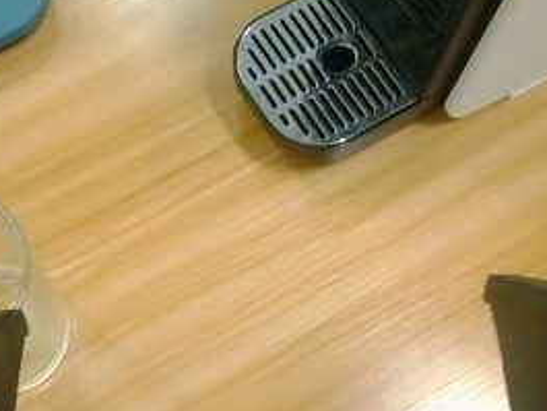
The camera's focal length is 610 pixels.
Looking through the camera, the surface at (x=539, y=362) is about 101 mm away.
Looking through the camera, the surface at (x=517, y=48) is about 325 mm away.
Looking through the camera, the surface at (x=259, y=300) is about 312 mm away.
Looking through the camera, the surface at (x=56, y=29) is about 369 mm away.
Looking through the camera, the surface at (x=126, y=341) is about 295 mm away.
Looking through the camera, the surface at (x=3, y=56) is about 359 mm away.
